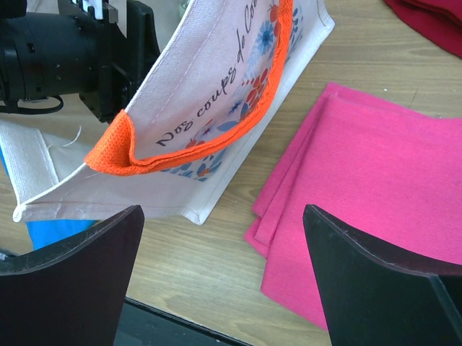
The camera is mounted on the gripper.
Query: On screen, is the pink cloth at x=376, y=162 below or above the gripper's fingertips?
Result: In the shot, the pink cloth at x=376, y=162 is above the gripper's fingertips.
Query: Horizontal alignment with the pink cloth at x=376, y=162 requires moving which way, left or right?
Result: Easy: right.
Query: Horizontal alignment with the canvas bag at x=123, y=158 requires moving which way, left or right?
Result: Easy: left.
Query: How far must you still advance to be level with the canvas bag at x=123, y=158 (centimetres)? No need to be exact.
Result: Approximately 4 centimetres.
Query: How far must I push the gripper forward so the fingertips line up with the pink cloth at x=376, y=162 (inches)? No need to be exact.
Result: Around 5 inches to go.
